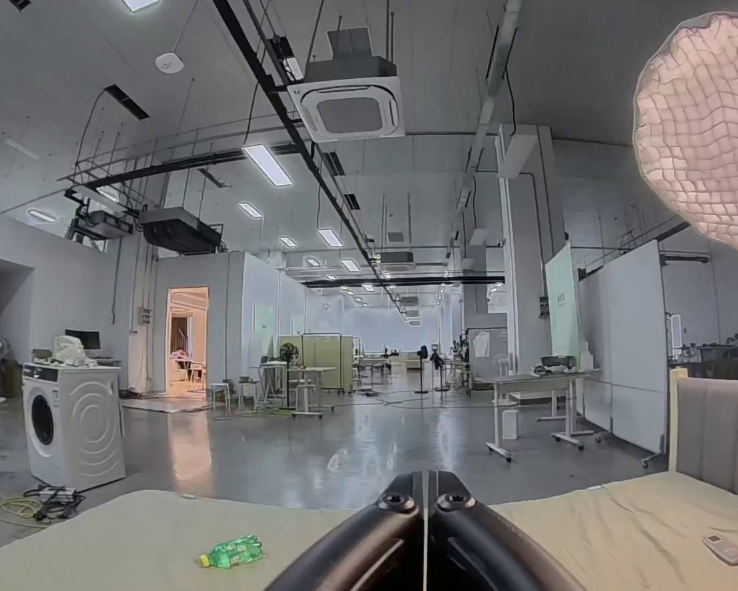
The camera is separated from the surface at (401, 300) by 26 ft.
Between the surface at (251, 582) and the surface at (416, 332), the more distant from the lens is the surface at (416, 332).
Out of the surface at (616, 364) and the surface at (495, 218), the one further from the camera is the surface at (495, 218).
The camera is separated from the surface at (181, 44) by 14 ft.
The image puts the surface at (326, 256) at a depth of 27 ft.
